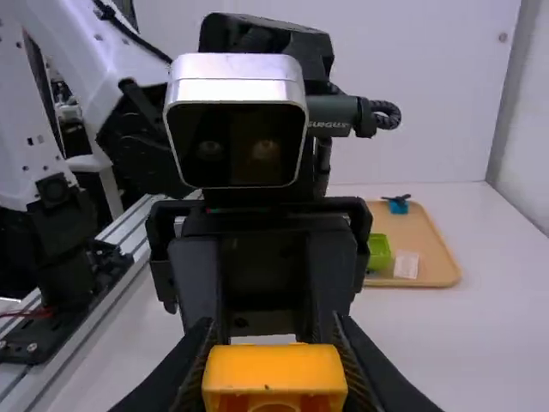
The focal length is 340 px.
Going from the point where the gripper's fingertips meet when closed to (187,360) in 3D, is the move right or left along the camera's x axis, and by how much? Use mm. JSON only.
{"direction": "left", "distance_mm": 18}

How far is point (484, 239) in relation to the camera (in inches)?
22.58

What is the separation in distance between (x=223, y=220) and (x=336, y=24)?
2.195 feet

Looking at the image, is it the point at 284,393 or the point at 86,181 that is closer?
the point at 284,393

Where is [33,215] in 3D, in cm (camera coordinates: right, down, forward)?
(-24.9, 0.6, 34.4)

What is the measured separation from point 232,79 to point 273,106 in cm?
1.5

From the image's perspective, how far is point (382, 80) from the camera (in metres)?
0.713

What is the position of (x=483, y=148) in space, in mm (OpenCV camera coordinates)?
(471, -139, 756)

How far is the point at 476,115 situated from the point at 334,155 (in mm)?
317

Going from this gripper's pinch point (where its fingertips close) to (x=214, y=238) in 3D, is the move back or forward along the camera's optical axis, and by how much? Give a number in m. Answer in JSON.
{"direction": "forward", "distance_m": 0.036}

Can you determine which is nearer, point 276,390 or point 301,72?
point 276,390

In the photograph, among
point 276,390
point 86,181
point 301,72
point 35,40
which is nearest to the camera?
point 276,390

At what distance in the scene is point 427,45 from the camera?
26.54 inches

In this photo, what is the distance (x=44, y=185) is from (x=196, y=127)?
32.5 centimetres

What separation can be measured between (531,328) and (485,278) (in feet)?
0.314

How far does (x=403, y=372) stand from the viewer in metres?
0.361

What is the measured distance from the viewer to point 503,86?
69.7cm

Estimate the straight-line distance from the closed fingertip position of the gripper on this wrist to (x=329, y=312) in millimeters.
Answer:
34

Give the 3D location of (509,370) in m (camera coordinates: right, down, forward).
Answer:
(0.249, 0.170, 0.354)

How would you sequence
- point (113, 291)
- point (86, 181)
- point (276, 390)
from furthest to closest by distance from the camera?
point (86, 181) > point (113, 291) > point (276, 390)

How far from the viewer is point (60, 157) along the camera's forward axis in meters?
0.363

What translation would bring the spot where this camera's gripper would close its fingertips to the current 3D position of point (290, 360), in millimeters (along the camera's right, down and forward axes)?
(3, -2, -21)

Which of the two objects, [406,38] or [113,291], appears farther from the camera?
[406,38]

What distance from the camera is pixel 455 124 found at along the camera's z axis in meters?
0.738

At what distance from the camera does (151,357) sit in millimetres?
404

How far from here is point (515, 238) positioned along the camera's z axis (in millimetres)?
572

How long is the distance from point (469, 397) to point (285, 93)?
37.3 cm
